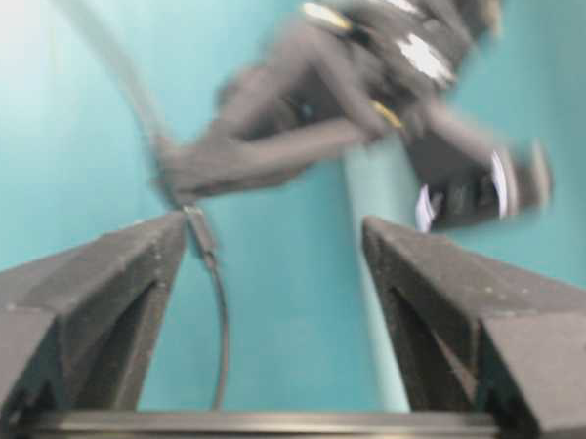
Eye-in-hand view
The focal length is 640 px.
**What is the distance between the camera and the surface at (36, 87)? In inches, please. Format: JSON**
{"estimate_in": 14.7}

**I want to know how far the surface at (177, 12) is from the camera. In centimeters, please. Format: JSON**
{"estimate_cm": 47.6}

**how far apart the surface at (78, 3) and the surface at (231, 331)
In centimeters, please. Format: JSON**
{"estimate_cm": 24.0}

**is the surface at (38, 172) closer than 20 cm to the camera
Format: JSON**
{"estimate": false}

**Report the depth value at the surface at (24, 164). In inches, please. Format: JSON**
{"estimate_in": 14.1}

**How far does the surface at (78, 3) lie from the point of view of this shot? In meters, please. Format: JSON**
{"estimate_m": 0.411}

